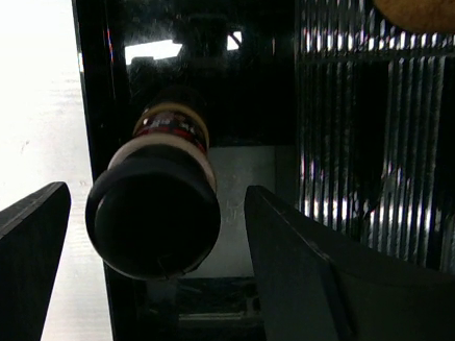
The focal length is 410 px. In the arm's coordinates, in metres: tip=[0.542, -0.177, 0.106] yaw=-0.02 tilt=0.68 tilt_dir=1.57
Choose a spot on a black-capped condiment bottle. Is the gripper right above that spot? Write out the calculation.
Black-capped condiment bottle: pixel (155, 215)
Spot straight below the gripper: (157, 192)
Offset right in the picture ≈ 0.001 m
Offset up in the picture ≈ 0.004 m
Picture right, in the arm's axes = (cos(yaw), sin(yaw)) = (cos(-0.02), sin(-0.02)) = (1.000, -0.020)
Picture up, in the arm's axes = (-sin(yaw), cos(yaw)) = (0.020, 1.000)
Move = offset right × picture right + offset up × picture up = 0.001 × (1.000, -0.020) + 0.004 × (0.020, 1.000) = (0.001, 0.004) m
Target = tip + move = (0.542, -0.177) + (0.001, 0.004) = (0.543, -0.173) m
Length of the move = √(0.001² + 0.004²) = 0.004 m
Lined up (within 0.02 m)? 0.004 < 0.02, so yes
